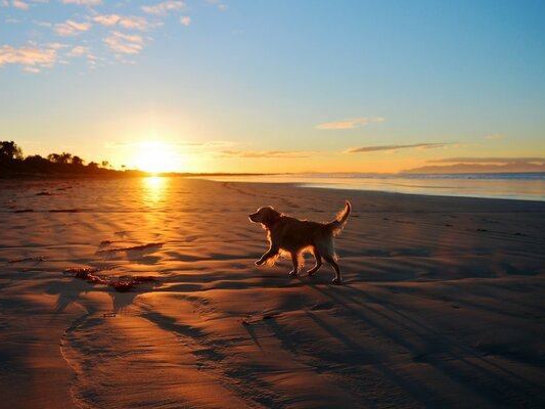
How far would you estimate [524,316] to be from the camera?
4.37 meters

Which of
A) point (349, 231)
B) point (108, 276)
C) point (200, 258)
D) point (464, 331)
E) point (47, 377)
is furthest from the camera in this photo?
point (349, 231)

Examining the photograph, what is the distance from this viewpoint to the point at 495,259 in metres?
7.33

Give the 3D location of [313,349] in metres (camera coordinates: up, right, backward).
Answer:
(-1.23, 0.35, -3.57)

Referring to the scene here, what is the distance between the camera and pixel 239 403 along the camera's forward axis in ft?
8.88

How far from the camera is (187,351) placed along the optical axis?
137 inches

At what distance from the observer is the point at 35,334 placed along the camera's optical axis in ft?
12.1

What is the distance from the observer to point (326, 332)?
3.93m

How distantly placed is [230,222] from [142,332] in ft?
27.3

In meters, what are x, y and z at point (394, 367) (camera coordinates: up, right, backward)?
(-1.25, 0.93, -3.21)

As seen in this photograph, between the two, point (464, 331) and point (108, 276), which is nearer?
point (464, 331)

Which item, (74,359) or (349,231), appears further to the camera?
(349,231)

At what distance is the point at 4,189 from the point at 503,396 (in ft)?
101

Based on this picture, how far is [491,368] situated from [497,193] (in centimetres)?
2667

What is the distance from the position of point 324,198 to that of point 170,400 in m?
20.9

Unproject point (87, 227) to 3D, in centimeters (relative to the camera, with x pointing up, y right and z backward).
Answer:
(-57, -461, -1050)

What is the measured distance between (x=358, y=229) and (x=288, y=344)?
7.54 m

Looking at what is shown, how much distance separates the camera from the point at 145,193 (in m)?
26.0

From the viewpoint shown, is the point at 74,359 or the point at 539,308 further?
the point at 539,308

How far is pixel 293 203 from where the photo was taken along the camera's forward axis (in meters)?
19.6

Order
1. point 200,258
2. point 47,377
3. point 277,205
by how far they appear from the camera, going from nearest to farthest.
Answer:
point 47,377 < point 200,258 < point 277,205

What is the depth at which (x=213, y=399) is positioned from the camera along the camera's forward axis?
108 inches

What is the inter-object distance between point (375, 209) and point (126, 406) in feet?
50.4
